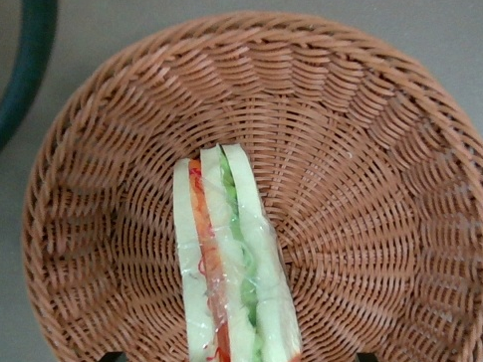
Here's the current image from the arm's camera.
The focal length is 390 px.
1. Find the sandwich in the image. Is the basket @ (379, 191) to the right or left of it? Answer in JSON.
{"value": "right"}
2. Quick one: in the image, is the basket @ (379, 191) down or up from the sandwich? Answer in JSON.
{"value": "up"}
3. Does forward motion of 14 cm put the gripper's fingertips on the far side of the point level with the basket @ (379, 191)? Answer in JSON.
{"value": true}
